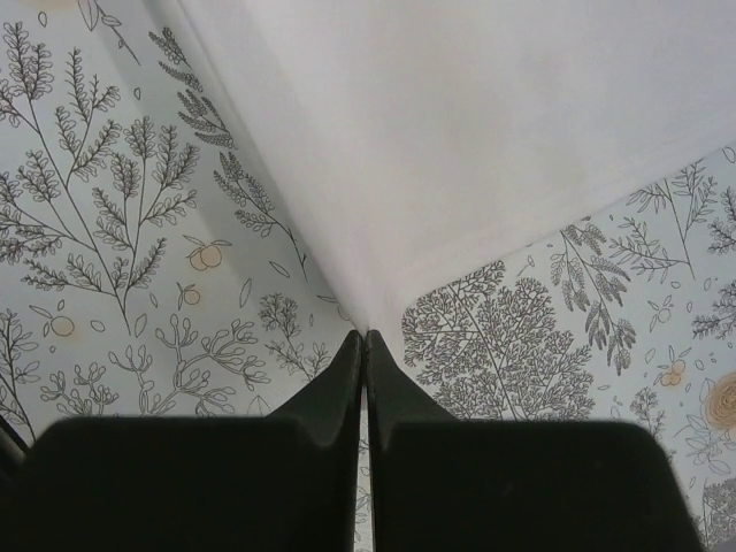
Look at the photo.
Measured from the camera, the white cloth at column 460, row 128 is 19.5 centimetres away.
The camera is separated from point column 105, row 61 by 16.7 centimetres.
The estimated distance from point column 117, row 411 to the white cloth at column 460, row 128 is 20.0 centimetres.
Point column 374, row 198 sits 19.7 centimetres from the camera.
As far as I can tell, point column 474, row 329 is 22.7 centimetres from the camera.
The distance between the lens and point column 201, row 217 is 18.9 centimetres.
In camera coordinates, point column 117, row 411 has a depth of 20.6 centimetres.
Seen from the camera, point column 303, row 82 lies at a depth of 17.7 centimetres.
